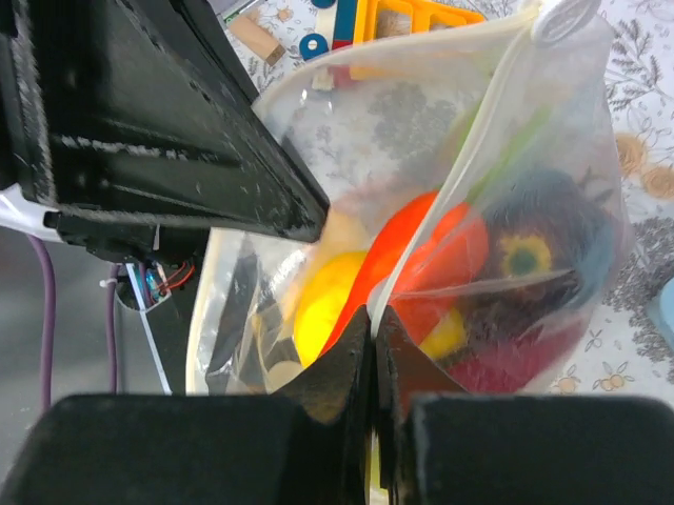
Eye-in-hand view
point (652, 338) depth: 0.327 meters
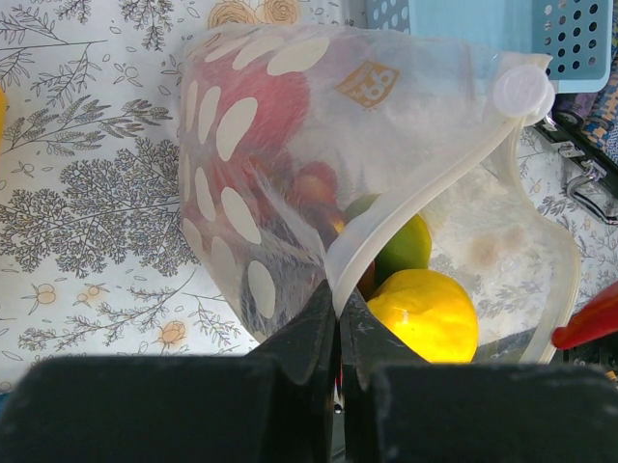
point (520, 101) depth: 0.122 meters
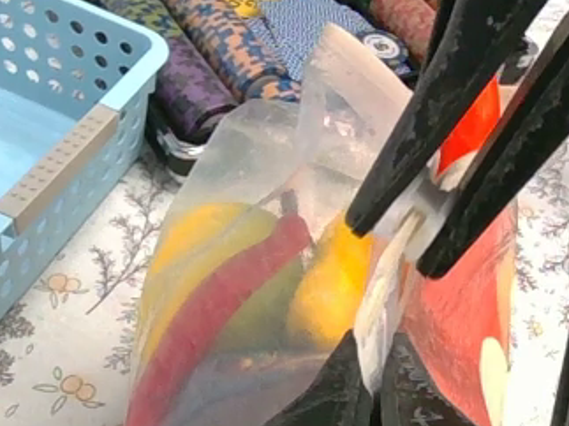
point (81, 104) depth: 0.475 meters
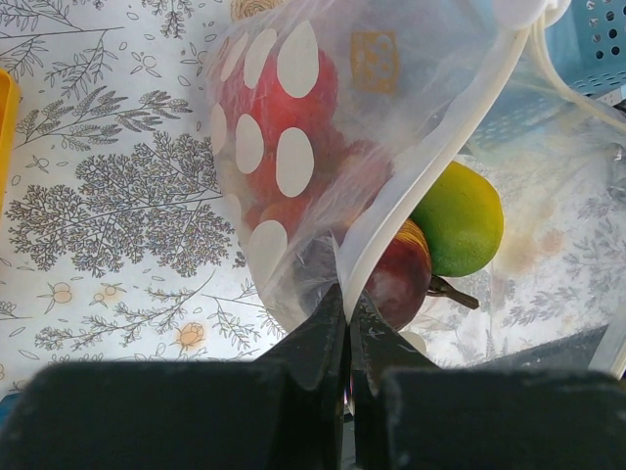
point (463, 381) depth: 0.032 meters
